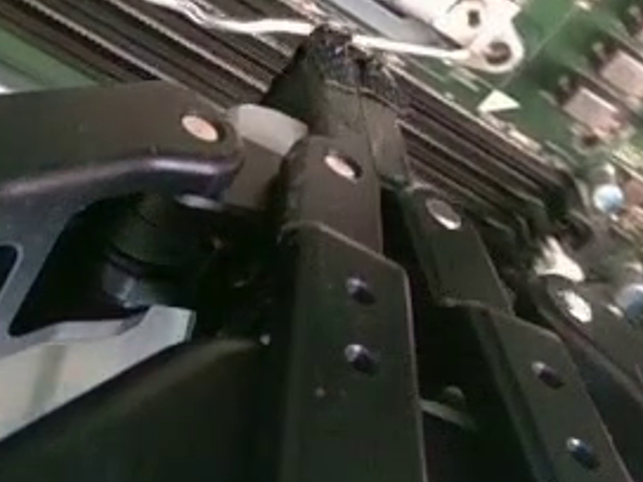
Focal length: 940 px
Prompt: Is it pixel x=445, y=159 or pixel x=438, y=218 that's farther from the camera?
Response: pixel x=445, y=159

